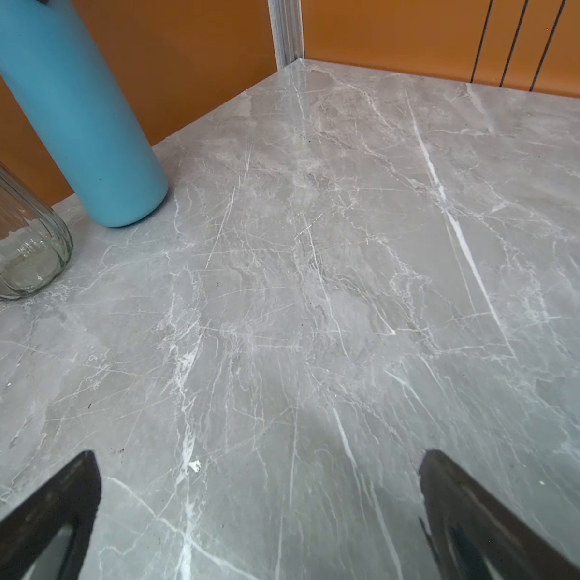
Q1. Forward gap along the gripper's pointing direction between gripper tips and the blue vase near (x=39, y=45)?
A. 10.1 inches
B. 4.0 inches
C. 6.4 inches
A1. A

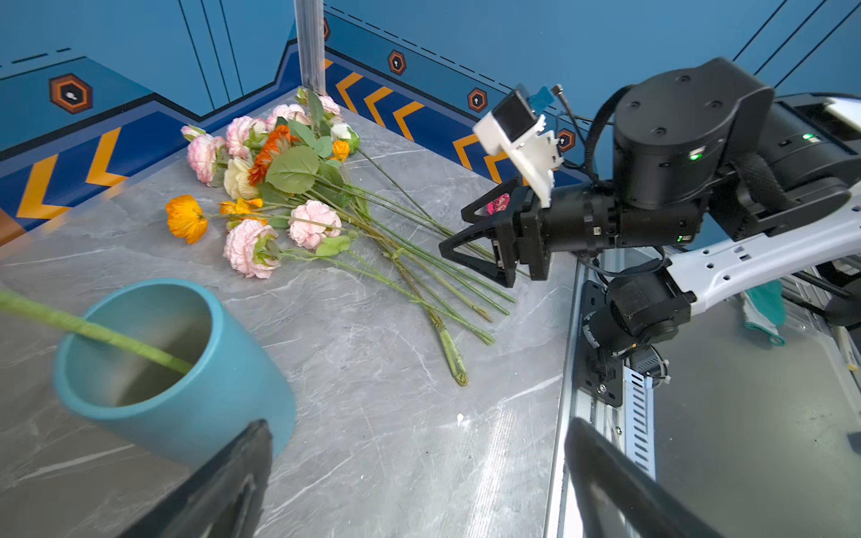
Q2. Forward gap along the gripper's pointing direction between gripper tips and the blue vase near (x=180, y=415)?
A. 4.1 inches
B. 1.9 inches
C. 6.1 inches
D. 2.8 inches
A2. B

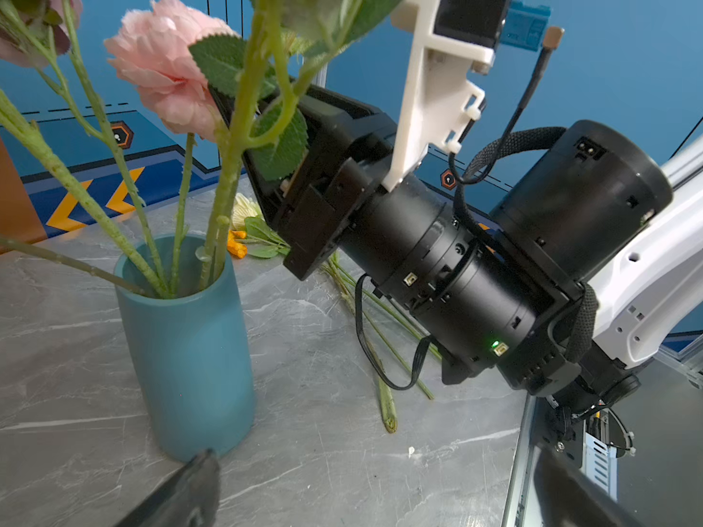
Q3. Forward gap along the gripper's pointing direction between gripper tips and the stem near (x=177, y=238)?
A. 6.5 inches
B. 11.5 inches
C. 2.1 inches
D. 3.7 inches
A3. A

